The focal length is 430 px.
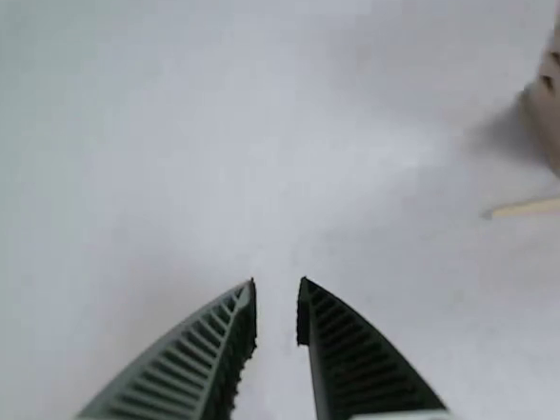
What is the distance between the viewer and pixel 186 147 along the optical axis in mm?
256

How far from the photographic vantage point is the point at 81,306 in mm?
238

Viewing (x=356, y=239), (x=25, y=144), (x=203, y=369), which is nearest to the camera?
(x=203, y=369)

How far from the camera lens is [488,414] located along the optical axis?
0.18 metres

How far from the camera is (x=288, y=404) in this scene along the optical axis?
196 millimetres

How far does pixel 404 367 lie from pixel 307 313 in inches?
1.32

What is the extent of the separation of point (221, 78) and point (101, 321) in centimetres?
15.8

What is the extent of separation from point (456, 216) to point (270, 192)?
0.303 feet

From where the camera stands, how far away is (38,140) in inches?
11.41

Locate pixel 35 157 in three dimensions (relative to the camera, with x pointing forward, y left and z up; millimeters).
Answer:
(284, 162, 35)

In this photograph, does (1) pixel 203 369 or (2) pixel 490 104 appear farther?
(2) pixel 490 104

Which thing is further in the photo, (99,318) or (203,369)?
(99,318)

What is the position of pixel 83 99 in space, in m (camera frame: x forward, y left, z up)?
(0.293, 0.134, 0.075)

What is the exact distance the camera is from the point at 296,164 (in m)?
0.23

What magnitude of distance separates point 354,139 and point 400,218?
5.0cm

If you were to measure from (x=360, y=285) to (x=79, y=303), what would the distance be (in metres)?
0.15

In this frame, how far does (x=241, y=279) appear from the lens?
0.722 ft

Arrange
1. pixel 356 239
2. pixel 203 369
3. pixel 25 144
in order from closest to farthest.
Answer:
pixel 203 369, pixel 356 239, pixel 25 144

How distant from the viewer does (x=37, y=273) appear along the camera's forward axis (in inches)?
9.92

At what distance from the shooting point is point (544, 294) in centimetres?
18.6

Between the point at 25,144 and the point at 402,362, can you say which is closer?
the point at 402,362

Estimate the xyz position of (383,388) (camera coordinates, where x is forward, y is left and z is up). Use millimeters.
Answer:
(87, -20, -35)

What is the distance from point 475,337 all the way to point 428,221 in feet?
0.18
